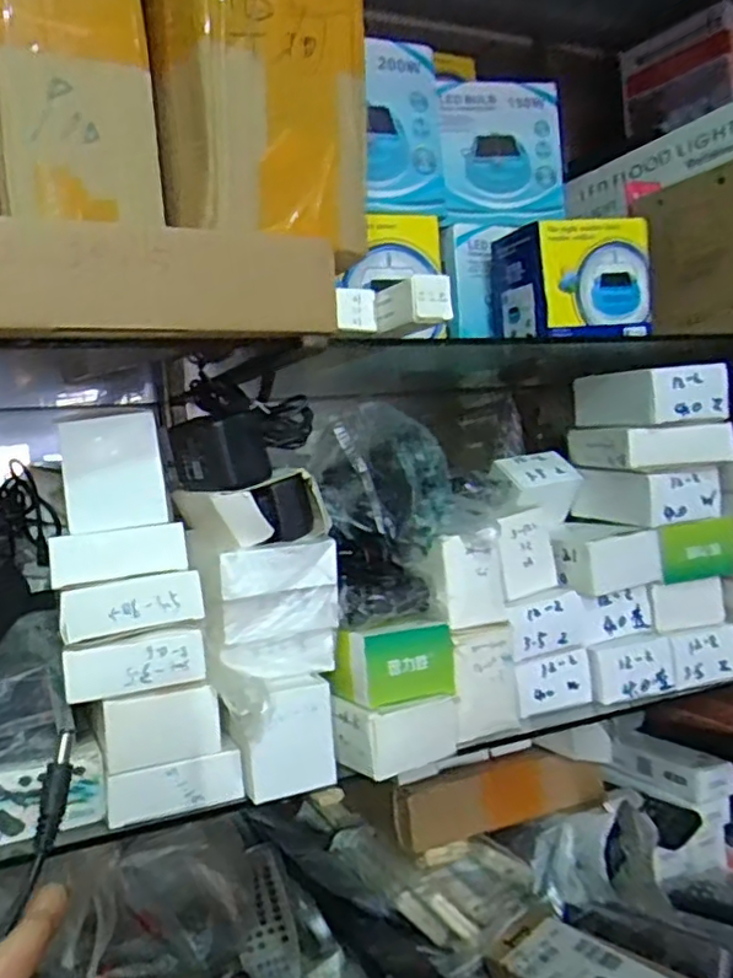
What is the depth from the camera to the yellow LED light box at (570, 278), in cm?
62.0
